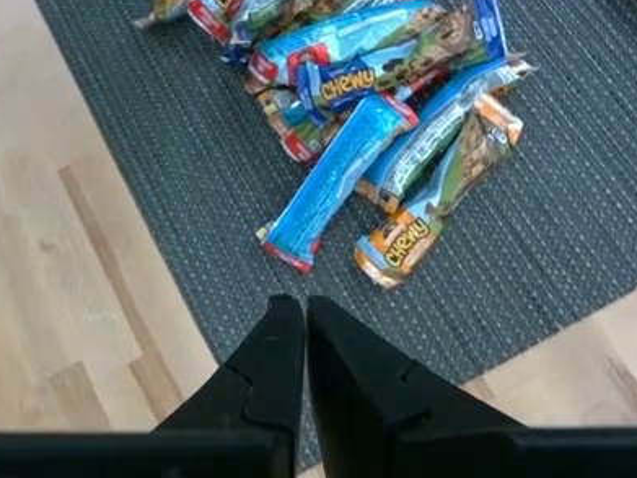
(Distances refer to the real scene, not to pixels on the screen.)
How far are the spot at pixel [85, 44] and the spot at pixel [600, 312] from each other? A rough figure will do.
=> 410 millimeters
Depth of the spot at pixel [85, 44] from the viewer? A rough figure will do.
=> 403 millimeters
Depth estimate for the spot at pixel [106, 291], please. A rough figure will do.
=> 370 millimeters
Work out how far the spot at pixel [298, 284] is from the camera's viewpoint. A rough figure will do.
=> 356 millimeters
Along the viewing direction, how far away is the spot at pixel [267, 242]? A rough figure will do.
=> 345 millimeters
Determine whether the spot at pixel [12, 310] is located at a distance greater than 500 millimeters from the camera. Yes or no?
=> no
